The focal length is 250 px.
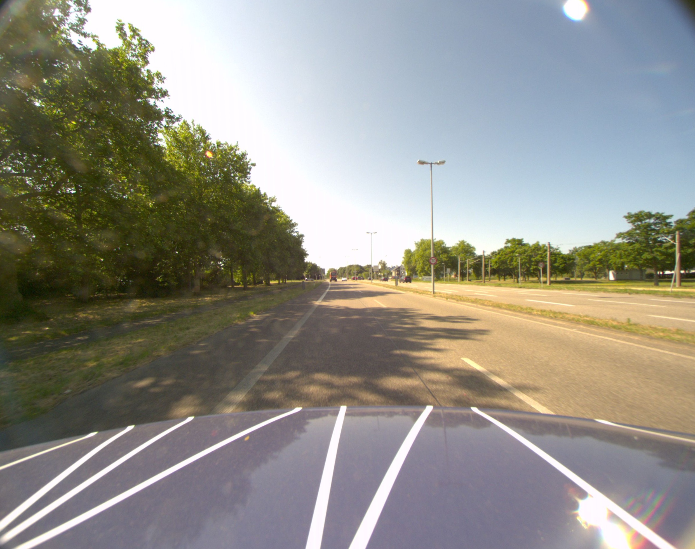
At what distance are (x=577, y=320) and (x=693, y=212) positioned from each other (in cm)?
5839

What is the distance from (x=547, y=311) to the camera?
11.9 meters

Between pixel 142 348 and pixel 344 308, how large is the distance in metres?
8.55

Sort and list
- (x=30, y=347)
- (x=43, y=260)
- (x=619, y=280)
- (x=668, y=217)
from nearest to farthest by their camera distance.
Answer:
(x=30, y=347), (x=43, y=260), (x=668, y=217), (x=619, y=280)

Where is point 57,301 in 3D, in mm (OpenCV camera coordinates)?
(-26211, 2414, 22529)

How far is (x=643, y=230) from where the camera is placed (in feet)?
136

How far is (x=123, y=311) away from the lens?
14.8m

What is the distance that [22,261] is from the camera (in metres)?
10.5

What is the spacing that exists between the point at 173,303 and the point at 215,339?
15935 millimetres

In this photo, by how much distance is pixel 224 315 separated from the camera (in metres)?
12.2

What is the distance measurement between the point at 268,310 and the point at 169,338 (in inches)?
230

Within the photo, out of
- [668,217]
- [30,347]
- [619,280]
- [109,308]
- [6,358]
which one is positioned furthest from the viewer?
[619,280]

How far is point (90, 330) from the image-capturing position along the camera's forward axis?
9.86 m

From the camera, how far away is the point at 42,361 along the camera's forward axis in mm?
6032

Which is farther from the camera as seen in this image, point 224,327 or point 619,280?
point 619,280

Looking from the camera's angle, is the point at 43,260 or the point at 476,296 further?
the point at 476,296

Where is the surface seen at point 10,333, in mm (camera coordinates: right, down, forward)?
(-12742, 2219, 9379)

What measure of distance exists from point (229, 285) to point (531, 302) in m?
51.0

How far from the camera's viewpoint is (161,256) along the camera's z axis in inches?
1035

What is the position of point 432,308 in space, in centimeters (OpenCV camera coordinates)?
(409, 166, 1231)

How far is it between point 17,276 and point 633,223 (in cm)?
7168

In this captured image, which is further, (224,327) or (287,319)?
(287,319)

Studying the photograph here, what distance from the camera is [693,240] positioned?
3849cm
